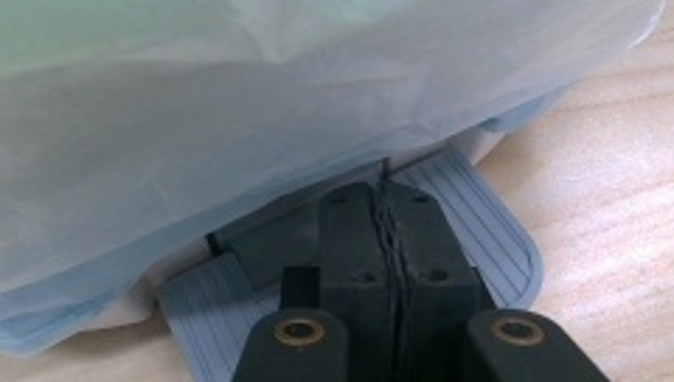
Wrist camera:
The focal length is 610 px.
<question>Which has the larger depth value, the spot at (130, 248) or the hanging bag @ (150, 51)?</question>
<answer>The spot at (130, 248)</answer>
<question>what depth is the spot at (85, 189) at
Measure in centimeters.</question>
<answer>Roughly 7 cm</answer>
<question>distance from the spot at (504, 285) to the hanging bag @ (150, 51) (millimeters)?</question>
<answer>Roughly 69 mm</answer>
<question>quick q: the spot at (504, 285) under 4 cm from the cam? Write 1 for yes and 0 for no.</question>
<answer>0</answer>
